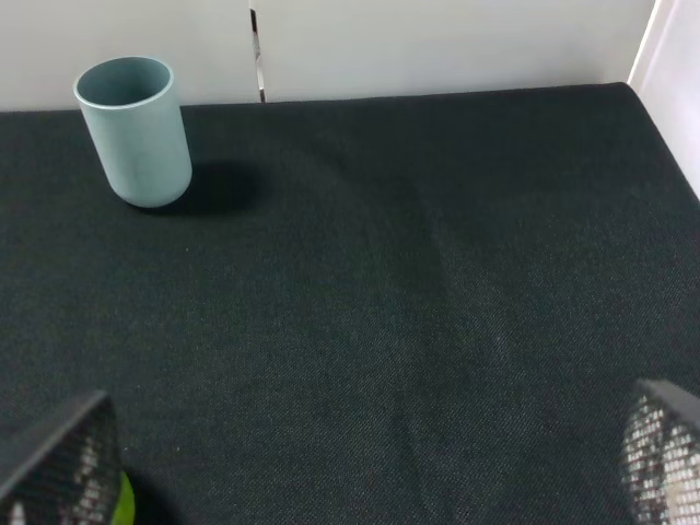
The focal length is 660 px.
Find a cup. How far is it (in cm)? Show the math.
Pixel: (154, 163)
Endpoints: (114, 59), (169, 201)
Size in pixels = sqrt((169 - 114)^2 + (201 - 59)^2) = 152 px
Real size: about 11.4 cm
Depth = focal length * real size / size in pixels = 660 * 11.4 / 152 = 49.5 cm
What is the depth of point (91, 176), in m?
0.568
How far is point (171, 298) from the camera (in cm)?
48.0
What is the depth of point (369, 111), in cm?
63.6
